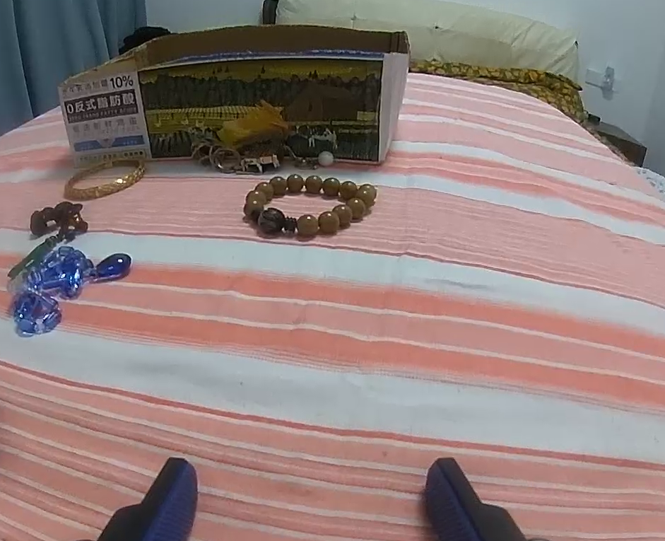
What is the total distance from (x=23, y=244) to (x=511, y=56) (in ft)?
8.08

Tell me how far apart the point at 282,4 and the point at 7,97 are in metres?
1.50

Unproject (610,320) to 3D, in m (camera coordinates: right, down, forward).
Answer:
(0.138, 0.018, 0.183)

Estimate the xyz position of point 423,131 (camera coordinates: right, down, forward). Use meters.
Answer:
(0.088, -0.137, 0.403)

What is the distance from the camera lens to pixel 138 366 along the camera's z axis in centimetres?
15.0

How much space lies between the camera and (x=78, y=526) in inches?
3.72

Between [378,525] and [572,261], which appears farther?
[572,261]

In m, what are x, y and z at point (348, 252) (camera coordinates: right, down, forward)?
(0.008, -0.009, 0.218)

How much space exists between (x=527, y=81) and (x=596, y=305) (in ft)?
7.50

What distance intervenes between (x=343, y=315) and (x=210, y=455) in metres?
0.08

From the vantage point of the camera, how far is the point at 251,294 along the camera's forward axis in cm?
18.8

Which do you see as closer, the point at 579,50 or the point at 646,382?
the point at 646,382

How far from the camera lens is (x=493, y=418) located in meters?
0.14

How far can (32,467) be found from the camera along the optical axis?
109mm

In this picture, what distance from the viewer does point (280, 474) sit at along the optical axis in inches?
4.60

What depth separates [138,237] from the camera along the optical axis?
231mm

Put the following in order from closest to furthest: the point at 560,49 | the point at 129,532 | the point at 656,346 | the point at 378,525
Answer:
the point at 129,532, the point at 378,525, the point at 656,346, the point at 560,49

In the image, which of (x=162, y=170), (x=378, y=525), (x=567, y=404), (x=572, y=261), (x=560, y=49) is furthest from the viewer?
(x=560, y=49)

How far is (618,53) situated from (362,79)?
2769 millimetres

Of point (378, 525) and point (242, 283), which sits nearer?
point (378, 525)

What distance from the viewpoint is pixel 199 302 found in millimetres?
183

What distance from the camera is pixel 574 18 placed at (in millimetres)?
1968

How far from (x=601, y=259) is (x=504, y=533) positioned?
0.700 ft
